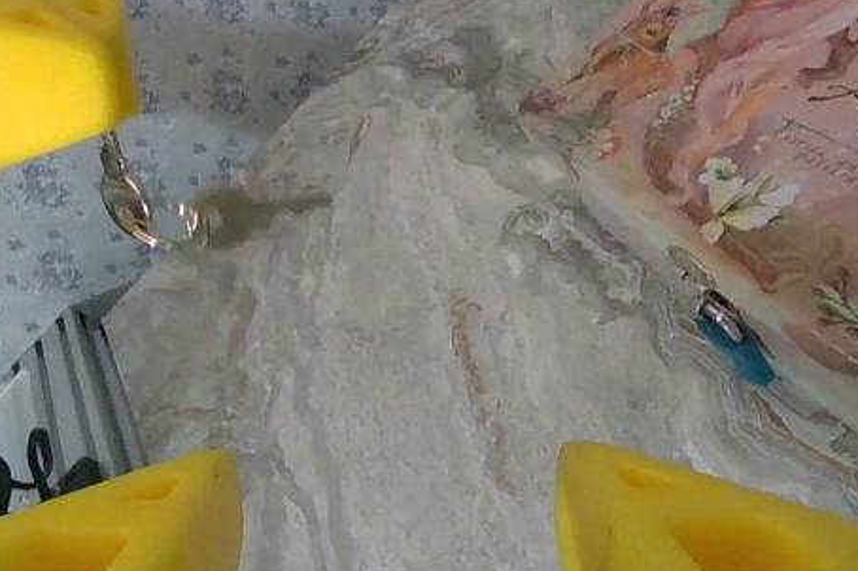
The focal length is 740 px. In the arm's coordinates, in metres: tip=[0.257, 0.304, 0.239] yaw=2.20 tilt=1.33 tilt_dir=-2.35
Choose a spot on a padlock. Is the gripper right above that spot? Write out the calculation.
Padlock: pixel (737, 345)
Going straight down, the gripper lands: below the picture
Gap right in the picture ≈ 0.032 m
Gap up in the picture ≈ 0.118 m
Picture right, in the arm's axes = (cos(yaw), sin(yaw)) = (cos(2.20), sin(2.20)) = (-0.589, 0.808)
Picture up, in the arm's axes = (-sin(yaw), cos(yaw)) = (-0.808, -0.589)
Move = gap right × picture right + gap up × picture up = 0.032 × (-0.589, 0.808) + 0.118 × (-0.808, -0.589) = (-0.114, -0.044) m
Target = tip + move = (0.257, 0.304) + (-0.114, -0.044) = (0.143, 0.260) m
Length of the move = √((-0.114)² + (-0.044)²) = 0.122 m
Lined up (within 0.02 m)? 0.122 ≥ 0.02, so no
